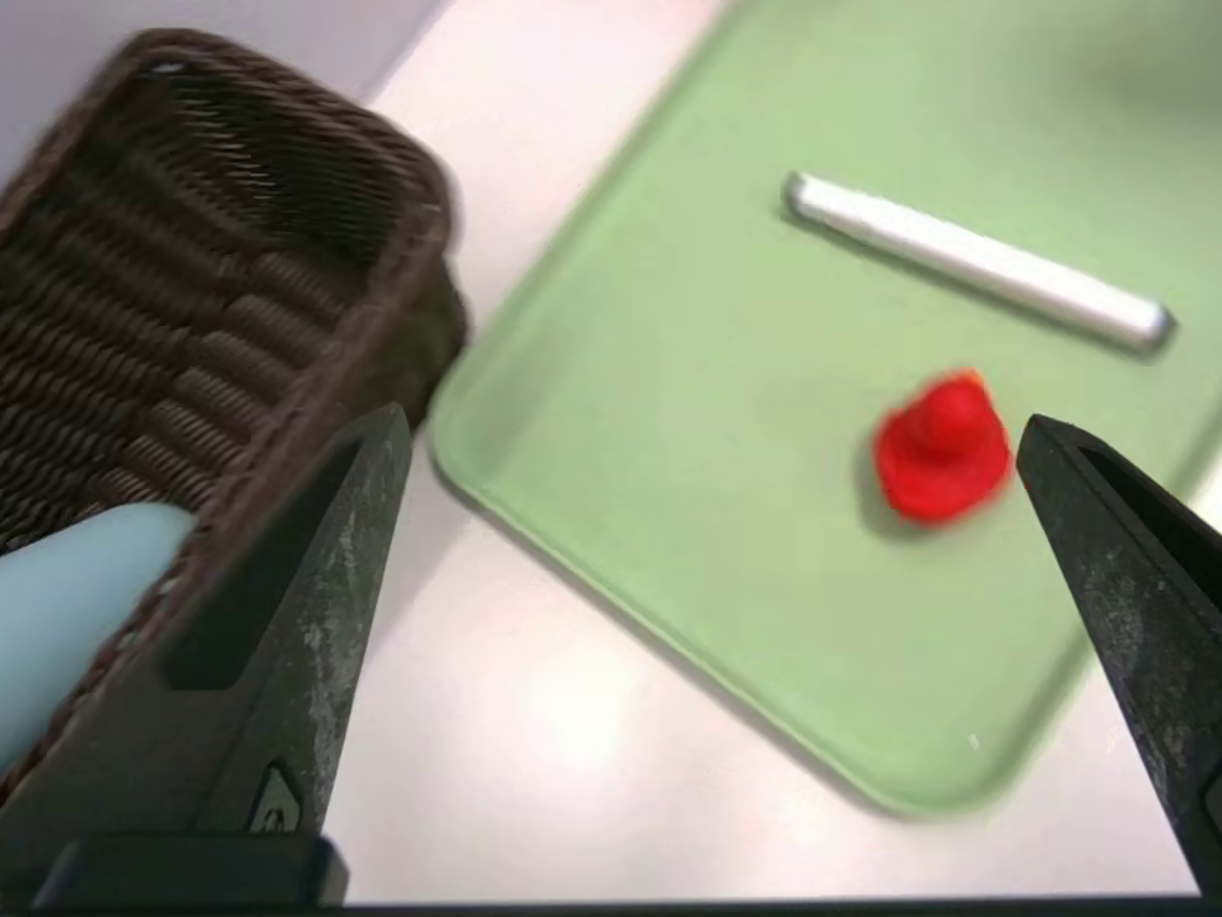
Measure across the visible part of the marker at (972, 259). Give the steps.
True span ≈ 15.2 cm
Edge pixels: (784, 189), (1170, 334)
Span in pixels = √((1170 - 784)² + (334 - 189)²) = 412 px
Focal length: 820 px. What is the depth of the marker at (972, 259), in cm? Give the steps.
Distance from the camera = focal length · true span / span in pixels = 820 · 15.2 / 412 = 30.3 cm
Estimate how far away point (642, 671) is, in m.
0.312
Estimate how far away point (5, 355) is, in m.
0.349
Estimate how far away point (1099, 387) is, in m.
0.289
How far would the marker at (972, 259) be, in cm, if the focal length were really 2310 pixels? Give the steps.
Distance from the camera = focal length · true span / span in pixels = 2310 · 15.2 / 412 = 85.2 cm
